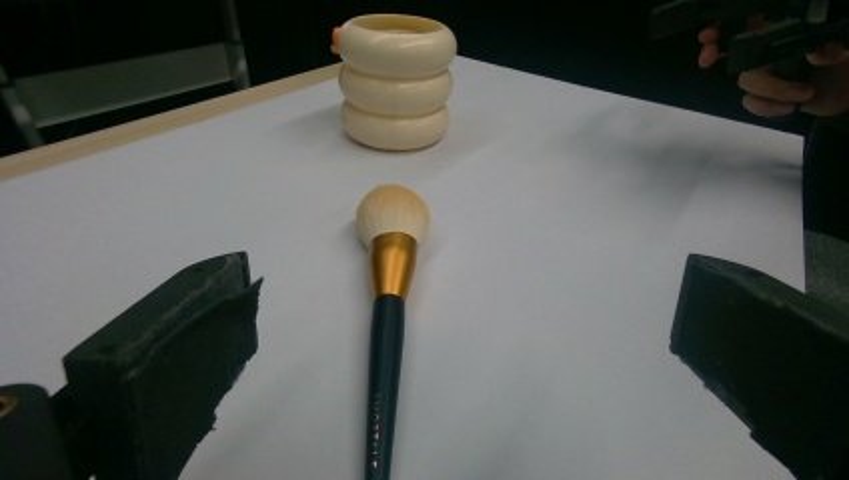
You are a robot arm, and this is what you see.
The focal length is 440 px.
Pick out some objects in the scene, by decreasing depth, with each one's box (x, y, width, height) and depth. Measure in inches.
- cream ribbed cup: [332, 14, 125, 136]; 13.9 in
- makeup brush: [356, 184, 75, 296]; 10.4 in

